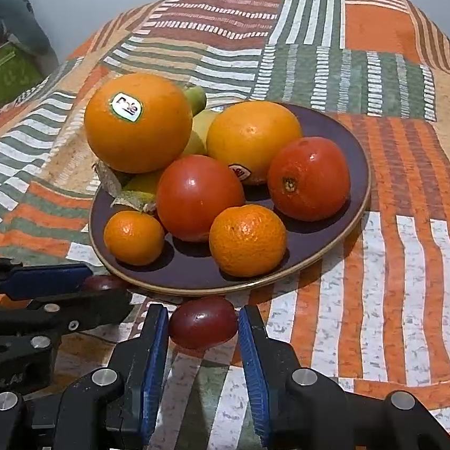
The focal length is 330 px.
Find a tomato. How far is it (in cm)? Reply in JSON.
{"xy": [308, 175], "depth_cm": 15.3}
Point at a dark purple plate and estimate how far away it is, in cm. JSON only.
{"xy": [184, 271], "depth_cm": 17.2}
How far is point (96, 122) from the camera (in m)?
0.167
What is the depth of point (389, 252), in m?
0.155
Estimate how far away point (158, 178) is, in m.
0.195
